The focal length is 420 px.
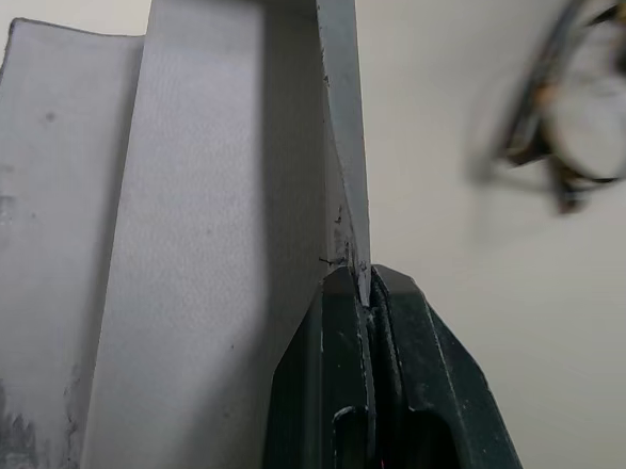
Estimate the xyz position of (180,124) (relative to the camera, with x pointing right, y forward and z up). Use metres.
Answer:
(-0.038, 0.121, 0.032)

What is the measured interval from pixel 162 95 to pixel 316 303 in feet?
0.29

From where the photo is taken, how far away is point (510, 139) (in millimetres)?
139

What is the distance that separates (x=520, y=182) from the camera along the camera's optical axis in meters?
0.14

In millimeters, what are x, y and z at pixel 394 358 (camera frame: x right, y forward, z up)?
(12, 62, -19)

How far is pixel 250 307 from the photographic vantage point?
0.10 meters

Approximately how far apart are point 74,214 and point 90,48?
0.06m

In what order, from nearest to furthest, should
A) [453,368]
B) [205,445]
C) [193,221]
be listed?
[453,368] < [205,445] < [193,221]

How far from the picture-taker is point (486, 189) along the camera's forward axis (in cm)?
13.4

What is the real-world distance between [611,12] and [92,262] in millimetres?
193

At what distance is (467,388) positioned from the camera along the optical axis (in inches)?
2.36

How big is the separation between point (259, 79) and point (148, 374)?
8.6 centimetres

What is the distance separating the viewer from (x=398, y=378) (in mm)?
59

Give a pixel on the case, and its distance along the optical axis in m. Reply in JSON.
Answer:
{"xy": [224, 199], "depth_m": 0.111}

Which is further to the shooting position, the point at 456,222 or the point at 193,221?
the point at 456,222

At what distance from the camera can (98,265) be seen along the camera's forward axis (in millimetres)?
105

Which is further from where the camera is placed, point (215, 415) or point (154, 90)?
point (154, 90)

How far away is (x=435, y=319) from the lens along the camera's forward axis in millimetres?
69
